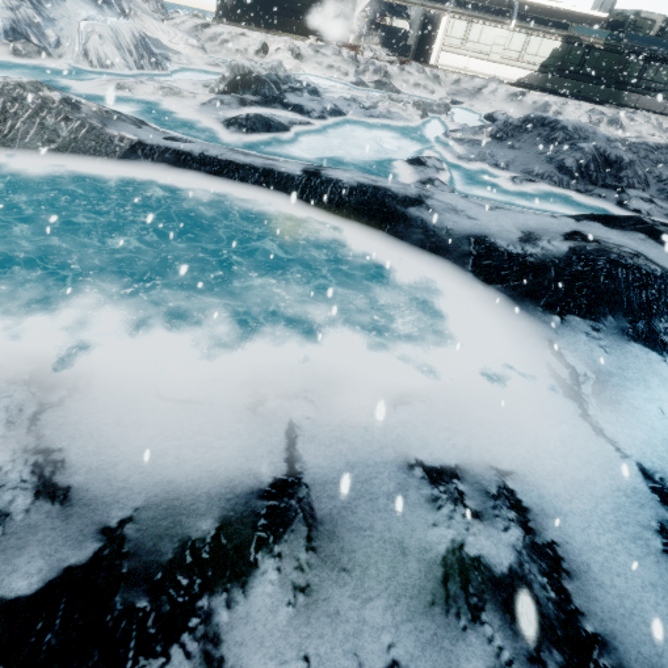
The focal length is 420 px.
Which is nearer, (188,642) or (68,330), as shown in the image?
(188,642)

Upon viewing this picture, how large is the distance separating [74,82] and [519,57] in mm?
25046

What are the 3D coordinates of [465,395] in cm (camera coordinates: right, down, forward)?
(152, 70, 502)

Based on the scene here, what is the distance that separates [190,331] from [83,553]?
8.85 feet

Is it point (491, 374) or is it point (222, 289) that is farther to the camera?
point (222, 289)

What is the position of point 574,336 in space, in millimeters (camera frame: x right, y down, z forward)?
(3434, 9, 6168)

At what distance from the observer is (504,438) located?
180 inches

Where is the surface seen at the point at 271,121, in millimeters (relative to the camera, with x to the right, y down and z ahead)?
(-1803, -6071, 11448)

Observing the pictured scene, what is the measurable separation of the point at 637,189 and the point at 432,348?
1135cm

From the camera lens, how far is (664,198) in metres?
12.7

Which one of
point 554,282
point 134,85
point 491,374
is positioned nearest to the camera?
point 491,374

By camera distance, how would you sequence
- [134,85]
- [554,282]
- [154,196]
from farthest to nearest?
[134,85]
[154,196]
[554,282]

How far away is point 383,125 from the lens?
1521cm

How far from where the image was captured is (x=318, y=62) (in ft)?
71.6

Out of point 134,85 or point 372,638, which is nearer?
point 372,638

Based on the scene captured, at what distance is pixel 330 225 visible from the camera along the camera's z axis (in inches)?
307

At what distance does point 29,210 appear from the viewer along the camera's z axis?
6540 millimetres

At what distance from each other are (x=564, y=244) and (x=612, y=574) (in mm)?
5760

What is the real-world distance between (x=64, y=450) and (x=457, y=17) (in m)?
30.2

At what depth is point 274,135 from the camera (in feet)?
37.5

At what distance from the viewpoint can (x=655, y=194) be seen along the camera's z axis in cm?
1279

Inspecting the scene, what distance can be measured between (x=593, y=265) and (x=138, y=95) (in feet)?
42.4

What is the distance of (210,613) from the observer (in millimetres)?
2630
